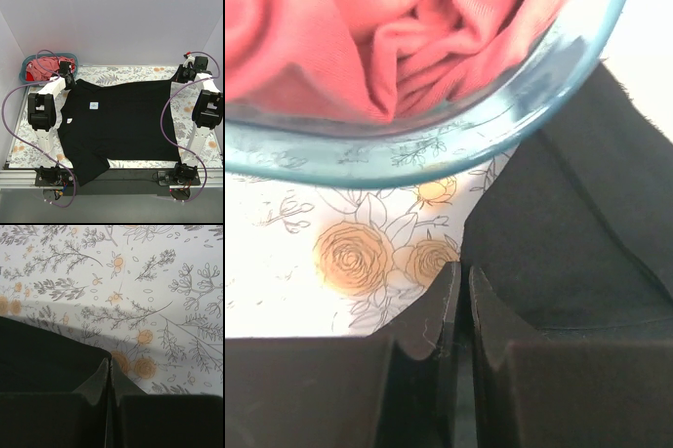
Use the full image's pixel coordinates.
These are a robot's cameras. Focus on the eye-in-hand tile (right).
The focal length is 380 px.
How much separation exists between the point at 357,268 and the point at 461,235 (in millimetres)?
55

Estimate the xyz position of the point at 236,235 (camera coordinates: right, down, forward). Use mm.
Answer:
(-103, 6, 189)

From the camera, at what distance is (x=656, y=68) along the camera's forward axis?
0.182m

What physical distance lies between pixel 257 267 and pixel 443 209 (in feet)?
0.316

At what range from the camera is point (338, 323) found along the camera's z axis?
7.87 inches

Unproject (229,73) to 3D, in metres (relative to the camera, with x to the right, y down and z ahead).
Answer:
(-0.054, -0.037, 0.096)

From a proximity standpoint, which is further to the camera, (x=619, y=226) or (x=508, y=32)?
(x=619, y=226)

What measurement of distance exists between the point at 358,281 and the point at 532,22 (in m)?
0.145

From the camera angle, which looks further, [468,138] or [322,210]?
[322,210]

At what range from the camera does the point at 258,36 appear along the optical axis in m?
0.094

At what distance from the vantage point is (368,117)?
11.4 centimetres

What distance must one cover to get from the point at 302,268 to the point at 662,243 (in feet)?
0.606

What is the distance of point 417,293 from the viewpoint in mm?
198

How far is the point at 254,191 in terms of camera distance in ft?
0.608

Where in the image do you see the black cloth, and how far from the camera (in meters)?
(601,253), 0.197 meters

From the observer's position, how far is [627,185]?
0.191 meters

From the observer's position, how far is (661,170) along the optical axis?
0.189m
